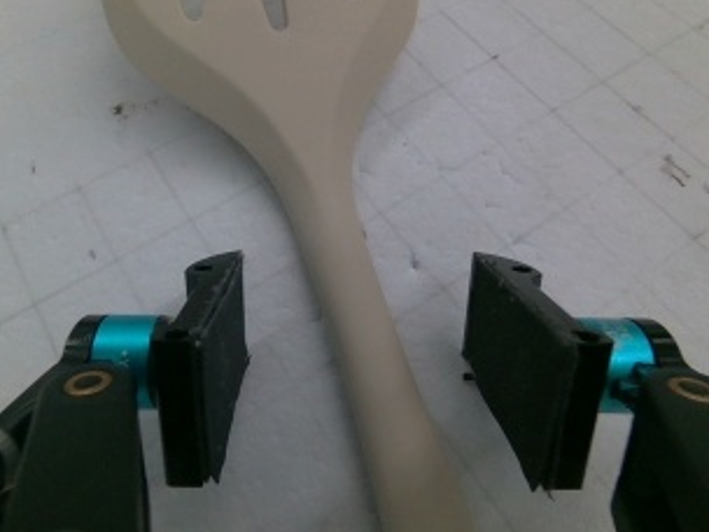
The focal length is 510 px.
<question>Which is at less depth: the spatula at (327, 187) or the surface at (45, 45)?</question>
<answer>the spatula at (327, 187)</answer>
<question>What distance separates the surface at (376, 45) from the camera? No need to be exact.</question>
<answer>13 centimeters</answer>
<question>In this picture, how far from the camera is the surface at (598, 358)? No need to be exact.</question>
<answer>7 centimeters</answer>
